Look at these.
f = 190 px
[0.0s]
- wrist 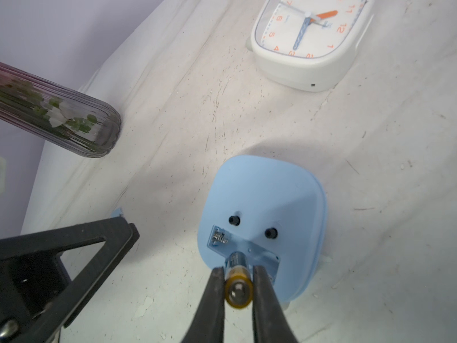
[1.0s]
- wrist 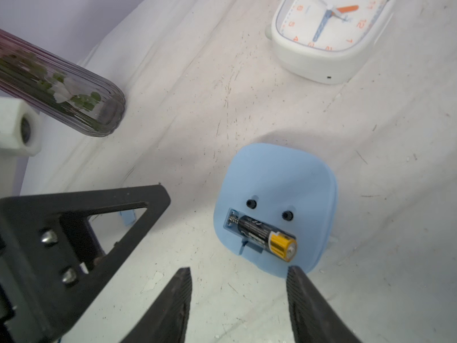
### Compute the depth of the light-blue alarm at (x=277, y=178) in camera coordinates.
6 inches

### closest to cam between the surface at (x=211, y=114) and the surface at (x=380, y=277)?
the surface at (x=380, y=277)

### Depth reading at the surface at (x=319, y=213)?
5 inches

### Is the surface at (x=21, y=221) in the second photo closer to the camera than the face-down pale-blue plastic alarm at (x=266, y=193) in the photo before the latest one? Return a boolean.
true

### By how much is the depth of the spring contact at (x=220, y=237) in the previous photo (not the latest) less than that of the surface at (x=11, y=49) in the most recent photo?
4 inches

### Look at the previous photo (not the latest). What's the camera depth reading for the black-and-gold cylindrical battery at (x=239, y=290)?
3 inches

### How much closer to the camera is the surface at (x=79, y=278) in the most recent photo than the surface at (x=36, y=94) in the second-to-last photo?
7 inches

